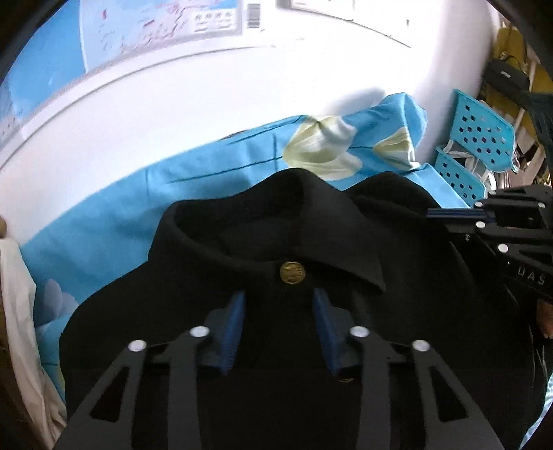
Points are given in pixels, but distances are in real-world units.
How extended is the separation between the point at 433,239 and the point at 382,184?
7.0 centimetres

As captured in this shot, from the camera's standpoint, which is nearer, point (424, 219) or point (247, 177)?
point (424, 219)

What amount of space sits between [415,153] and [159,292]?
0.655 m

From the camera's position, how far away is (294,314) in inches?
4.55

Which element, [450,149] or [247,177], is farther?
[450,149]

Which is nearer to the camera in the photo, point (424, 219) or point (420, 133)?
point (424, 219)

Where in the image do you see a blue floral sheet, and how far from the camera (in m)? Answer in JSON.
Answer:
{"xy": [137, 207], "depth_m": 0.177}

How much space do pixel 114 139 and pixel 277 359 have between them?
0.731 feet

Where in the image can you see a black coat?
(262,250)

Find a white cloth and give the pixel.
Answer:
(21, 312)

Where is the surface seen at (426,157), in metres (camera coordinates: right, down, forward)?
(0.475, -0.256, 0.533)

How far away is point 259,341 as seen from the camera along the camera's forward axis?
0.110 meters

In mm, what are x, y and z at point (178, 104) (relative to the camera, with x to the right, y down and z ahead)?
(-93, -125, 156)

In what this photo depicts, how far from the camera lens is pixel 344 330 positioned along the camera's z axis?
79 millimetres

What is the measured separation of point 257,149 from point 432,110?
0.500 meters

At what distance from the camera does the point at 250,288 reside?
11.6 centimetres

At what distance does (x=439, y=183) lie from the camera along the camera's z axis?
0.250 metres

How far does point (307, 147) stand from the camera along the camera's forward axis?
0.251 metres

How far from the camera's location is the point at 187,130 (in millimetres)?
182

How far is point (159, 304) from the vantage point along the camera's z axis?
0.125 metres
